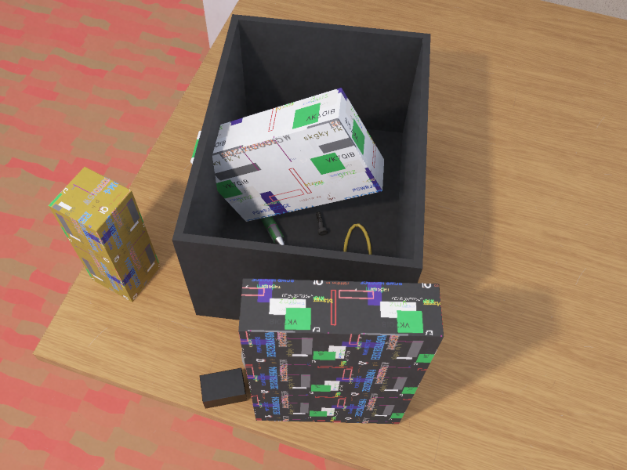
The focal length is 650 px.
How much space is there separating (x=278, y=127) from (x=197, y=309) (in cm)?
29.0

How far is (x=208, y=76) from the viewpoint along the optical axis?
3.986 ft

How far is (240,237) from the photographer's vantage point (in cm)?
103.4

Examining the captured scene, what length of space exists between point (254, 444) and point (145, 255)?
0.995 meters

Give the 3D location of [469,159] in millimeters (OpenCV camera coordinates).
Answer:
(271, -131, 1129)

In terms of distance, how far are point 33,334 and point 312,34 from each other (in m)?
1.387

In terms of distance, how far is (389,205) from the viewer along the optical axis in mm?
1072

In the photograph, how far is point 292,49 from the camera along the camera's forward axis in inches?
39.98

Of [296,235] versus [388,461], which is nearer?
[388,461]

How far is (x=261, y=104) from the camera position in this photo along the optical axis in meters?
1.132

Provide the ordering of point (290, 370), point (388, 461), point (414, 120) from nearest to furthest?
point (290, 370), point (388, 461), point (414, 120)

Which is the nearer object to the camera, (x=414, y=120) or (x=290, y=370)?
(x=290, y=370)

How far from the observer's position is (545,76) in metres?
1.235

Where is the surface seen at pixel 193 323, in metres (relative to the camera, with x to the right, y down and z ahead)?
(-0.178, 0.130, 0.960)

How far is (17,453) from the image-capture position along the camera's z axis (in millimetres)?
1748

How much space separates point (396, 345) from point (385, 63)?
534 millimetres

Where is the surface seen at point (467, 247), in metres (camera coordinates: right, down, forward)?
(0.246, 0.019, 1.038)

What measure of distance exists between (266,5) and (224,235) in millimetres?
547

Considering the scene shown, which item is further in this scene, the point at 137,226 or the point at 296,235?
the point at 296,235

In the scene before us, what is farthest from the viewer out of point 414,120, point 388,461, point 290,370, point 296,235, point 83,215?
point 296,235

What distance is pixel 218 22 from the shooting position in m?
2.363

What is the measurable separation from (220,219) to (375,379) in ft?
1.326

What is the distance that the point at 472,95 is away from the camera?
47.49 inches
